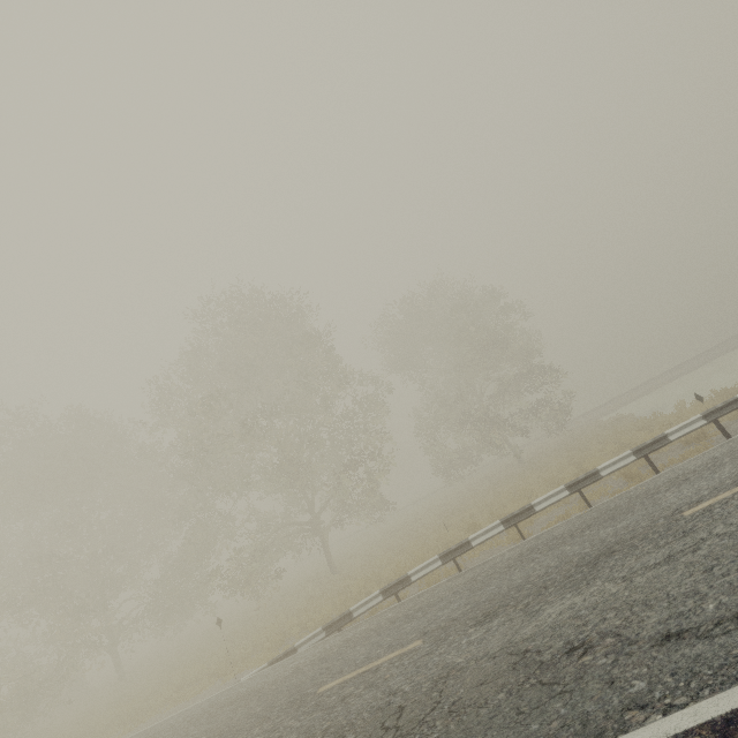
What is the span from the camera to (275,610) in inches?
781

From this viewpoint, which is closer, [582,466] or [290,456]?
[582,466]

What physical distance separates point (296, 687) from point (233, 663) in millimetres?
8688

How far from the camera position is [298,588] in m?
22.6

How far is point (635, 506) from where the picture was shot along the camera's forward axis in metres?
7.99

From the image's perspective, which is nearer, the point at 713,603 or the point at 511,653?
the point at 713,603

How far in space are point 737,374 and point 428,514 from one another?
21030 millimetres

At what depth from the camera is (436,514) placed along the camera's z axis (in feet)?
73.8

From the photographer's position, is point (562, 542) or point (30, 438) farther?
point (30, 438)

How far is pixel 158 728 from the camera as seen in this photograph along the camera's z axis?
10227mm

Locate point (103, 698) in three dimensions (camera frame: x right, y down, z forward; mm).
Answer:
(-14575, 18053, 20234)

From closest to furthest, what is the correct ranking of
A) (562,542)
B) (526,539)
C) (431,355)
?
(562,542) < (526,539) < (431,355)

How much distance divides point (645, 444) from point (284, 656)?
11894 mm

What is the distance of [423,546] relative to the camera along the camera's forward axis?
14945 millimetres

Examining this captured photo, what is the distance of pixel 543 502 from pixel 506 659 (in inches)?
237

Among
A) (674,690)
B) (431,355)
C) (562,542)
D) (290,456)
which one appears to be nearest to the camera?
(674,690)

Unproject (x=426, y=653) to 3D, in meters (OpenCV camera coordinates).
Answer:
(0.98, 4.87, 6.32)

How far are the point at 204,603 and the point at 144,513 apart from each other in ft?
23.8

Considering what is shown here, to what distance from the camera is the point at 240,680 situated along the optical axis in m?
11.0

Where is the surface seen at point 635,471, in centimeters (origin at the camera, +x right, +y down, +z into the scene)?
(774, 296, 1070)

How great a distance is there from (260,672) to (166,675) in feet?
36.6

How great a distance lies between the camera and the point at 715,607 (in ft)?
13.4
